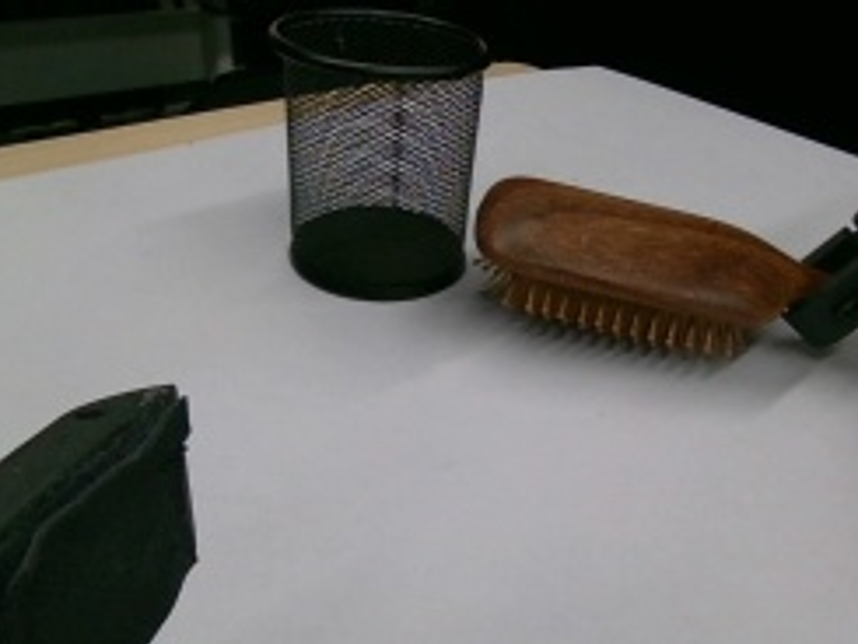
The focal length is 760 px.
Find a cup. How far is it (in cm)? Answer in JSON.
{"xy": [383, 68], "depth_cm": 27.3}
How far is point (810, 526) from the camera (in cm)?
25.8
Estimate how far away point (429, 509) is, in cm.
24.6
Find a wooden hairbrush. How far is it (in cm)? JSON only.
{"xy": [621, 267], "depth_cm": 30.2}
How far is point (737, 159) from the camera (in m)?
0.531
